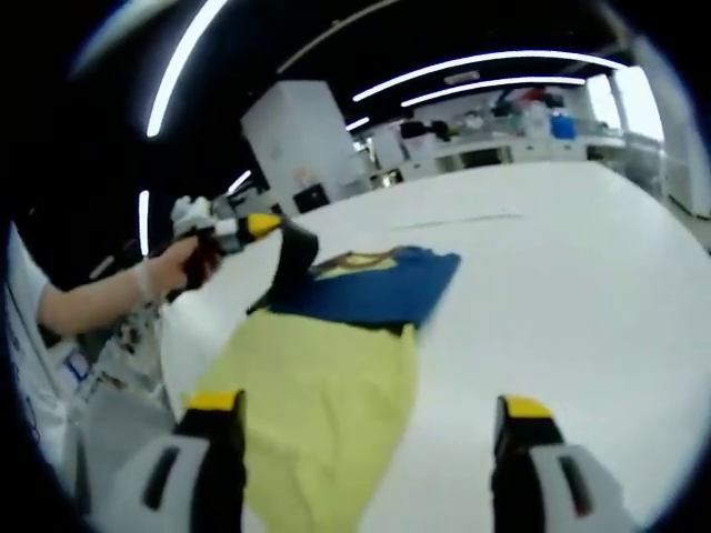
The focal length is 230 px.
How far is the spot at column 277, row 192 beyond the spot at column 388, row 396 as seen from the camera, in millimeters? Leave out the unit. 2852
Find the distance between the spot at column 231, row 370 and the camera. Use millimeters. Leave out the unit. 303
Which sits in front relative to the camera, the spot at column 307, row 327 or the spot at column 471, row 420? spot at column 471, row 420
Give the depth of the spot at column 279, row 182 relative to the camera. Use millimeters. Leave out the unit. 2912
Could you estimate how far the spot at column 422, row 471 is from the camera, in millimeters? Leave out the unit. 122
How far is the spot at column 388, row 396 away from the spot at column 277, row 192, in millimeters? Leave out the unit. 3467
